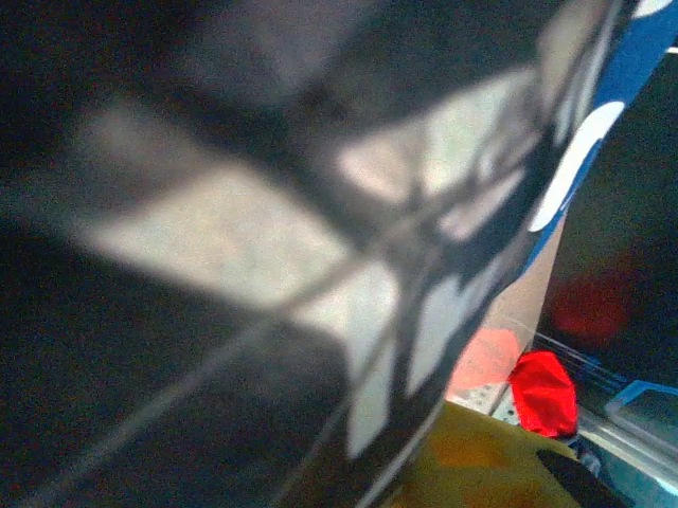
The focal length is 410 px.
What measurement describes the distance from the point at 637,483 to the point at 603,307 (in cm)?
50.8

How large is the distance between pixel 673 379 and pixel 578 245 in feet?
0.863

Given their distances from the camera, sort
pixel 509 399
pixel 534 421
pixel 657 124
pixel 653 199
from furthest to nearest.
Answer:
pixel 509 399
pixel 534 421
pixel 653 199
pixel 657 124

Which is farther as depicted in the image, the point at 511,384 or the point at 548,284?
the point at 511,384

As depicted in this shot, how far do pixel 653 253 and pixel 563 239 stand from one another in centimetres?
7.5

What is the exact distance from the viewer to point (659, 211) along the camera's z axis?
11.94 inches

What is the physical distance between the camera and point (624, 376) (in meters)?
0.572

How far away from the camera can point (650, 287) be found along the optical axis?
1.254ft

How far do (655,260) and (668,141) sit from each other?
0.453 ft

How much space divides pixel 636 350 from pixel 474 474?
563 millimetres

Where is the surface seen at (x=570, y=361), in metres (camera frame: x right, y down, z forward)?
(0.366, 0.171, 0.646)

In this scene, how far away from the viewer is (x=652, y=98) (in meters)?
0.240

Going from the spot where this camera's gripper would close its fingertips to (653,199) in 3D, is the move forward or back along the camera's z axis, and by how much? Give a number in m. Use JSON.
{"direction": "forward", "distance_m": 0.206}

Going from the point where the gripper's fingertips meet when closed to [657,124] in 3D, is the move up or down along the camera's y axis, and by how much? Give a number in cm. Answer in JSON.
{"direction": "up", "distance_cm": 11.4}

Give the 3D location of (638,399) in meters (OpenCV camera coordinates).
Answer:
(0.445, 0.217, 0.607)

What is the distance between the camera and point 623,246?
0.357 metres

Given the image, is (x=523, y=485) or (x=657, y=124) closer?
(x=523, y=485)

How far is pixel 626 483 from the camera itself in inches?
29.13

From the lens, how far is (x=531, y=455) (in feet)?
0.203

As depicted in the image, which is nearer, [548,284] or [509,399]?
[548,284]

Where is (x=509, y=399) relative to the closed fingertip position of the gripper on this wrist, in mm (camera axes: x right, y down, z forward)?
(260, 190, 535)

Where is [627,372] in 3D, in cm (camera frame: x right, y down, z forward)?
(39.5, 16.2, 55.8)

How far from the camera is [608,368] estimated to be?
58.5cm

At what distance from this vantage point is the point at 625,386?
598 mm

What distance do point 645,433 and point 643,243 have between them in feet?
1.773

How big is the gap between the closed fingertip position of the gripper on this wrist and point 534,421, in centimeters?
58.2

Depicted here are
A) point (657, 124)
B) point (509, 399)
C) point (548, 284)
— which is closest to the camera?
point (657, 124)
